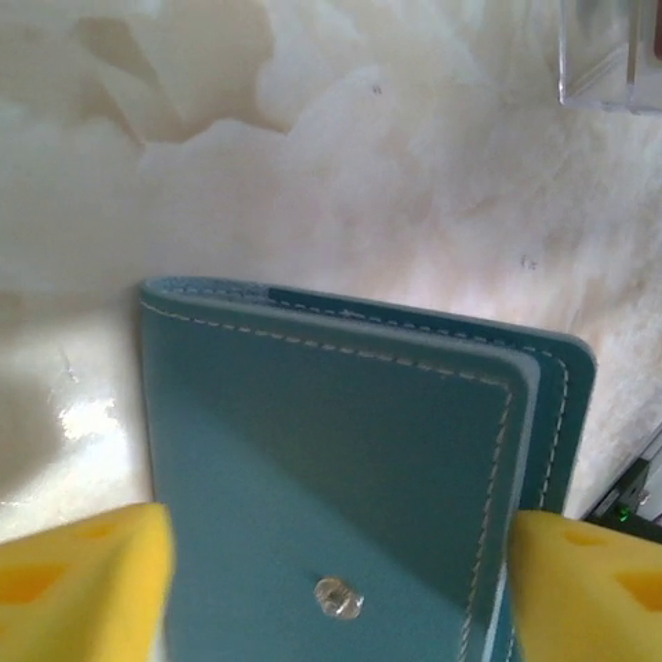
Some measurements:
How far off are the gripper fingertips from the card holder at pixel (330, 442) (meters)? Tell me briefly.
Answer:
Measured from the fingertips, the card holder at pixel (330, 442) is 0.017m away.
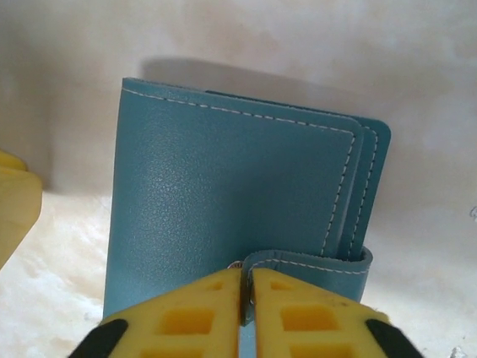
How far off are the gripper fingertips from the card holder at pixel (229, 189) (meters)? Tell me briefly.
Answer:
Measured from the fingertips, the card holder at pixel (229, 189) is 0.027m away.
